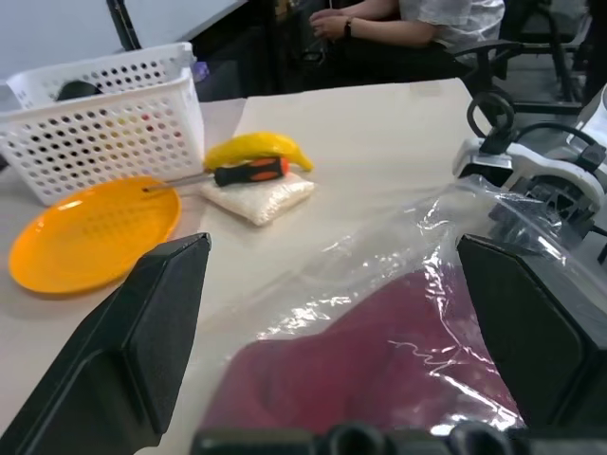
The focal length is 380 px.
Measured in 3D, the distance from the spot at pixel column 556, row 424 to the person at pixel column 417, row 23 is 120.9 cm.
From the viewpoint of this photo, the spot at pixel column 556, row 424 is 6.4 cm away.
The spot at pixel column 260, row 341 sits 28.6 cm from the camera.
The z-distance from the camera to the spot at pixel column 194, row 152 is 47.4 cm.
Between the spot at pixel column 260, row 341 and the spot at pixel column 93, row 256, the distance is 21.8 cm.
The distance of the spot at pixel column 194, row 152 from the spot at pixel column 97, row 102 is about 11.9 cm.
